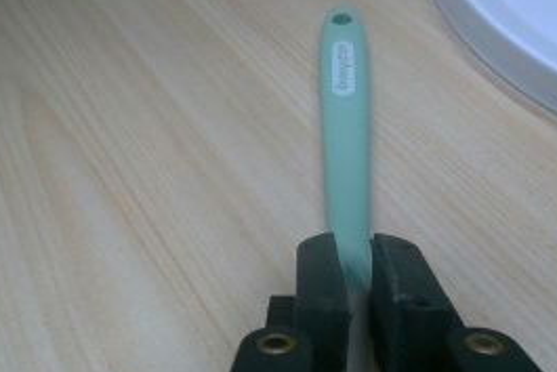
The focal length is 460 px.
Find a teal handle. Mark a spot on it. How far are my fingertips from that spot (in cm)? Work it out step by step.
Where the fingertips would meet: pixel (350, 270), depth ≈ 11.2 cm
Teal handle: pixel (343, 91), depth ≈ 13.4 cm
Forward = object depth − fingertip depth = 13.4 − 11.2 = 2.2 cm
Right of the fingertips ≈ 0.0 cm
Down from the fingertips ≈ -5.1 cm
Straight-line distance = √(forward² + right² + down²) = √(2.2² + 0.0² + (-5.1)²) = 5.6 cm
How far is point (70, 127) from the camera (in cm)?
14.6
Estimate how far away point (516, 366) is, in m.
0.064
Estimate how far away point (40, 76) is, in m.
0.157
